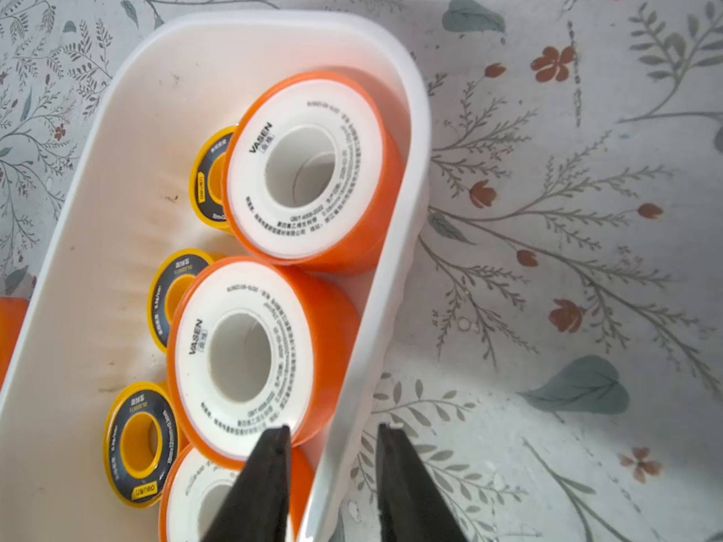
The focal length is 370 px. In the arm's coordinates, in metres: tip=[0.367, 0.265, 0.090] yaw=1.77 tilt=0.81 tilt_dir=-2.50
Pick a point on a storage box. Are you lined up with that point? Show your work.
Storage box: pixel (76, 285)
Spot straight below the gripper: (348, 441)
Gap right in the picture ≈ -0.148 m
Gap up in the picture ≈ 0.050 m
Picture right, in the arm's axes = (cos(yaw), sin(yaw)) = (cos(1.77), sin(1.77)) = (-0.198, 0.980)
Picture up, in the arm's axes = (-sin(yaw), cos(yaw)) = (-0.980, -0.198)
Move = gap right × picture right + gap up × picture up = -0.148 × (-0.198, 0.980) + 0.050 × (-0.980, -0.198) = (-0.020, -0.155) m
Goal = tip + move = (0.367, 0.265) + (-0.020, -0.155) = (0.347, 0.110) m
Length of the move = √((-0.020)² + (-0.155)²) = 0.156 m
Lined up (within 0.02 m)? 0.156 ≥ 0.02, so no
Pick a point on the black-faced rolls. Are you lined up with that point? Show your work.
Black-faced rolls: pixel (117, 433)
Spot straight below the gripper: (348, 441)
Gap right in the picture ≈ -0.153 m
Gap up in the picture ≈ -0.020 m, after correcting for the viewing angle (in raw pixels, the point is above the landing spot)
Picture right, in the arm's axes = (cos(yaw), sin(yaw)) = (cos(1.77), sin(1.77)) = (-0.198, 0.980)
Picture up, in the arm's axes = (-sin(yaw), cos(yaw)) = (-0.980, -0.198)
Move = gap right × picture right + gap up × picture up = -0.153 × (-0.198, 0.980) + (-0.020) × (-0.980, -0.198) = (0.050, -0.146) m
Goal = tip + move = (0.367, 0.265) + (0.050, -0.146) = (0.417, 0.119) m
Length of the move = √(0.050² + (-0.146)²) = 0.154 m
Lined up (within 0.02 m)? 0.154 ≥ 0.02, so no
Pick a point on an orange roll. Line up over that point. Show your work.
Orange roll: pixel (246, 186)
Spot straight below the gripper: (348, 441)
Gap right in the picture ≈ -0.048 m
Gap up in the picture ≈ 0.084 m
Picture right, in the arm's axes = (cos(yaw), sin(yaw)) = (cos(1.77), sin(1.77)) = (-0.198, 0.980)
Picture up, in the arm's axes = (-sin(yaw), cos(yaw)) = (-0.980, -0.198)
Move = gap right × picture right + gap up × picture up = -0.048 × (-0.198, 0.980) + 0.084 × (-0.980, -0.198) = (-0.073, -0.064) m
Goal = tip + move = (0.367, 0.265) + (-0.073, -0.064) = (0.294, 0.201) m
Length of the move = √((-0.073)² + (-0.064)²) = 0.097 m
Lined up before the move (within 0.02 m)? 0.097 ≥ 0.02, so no
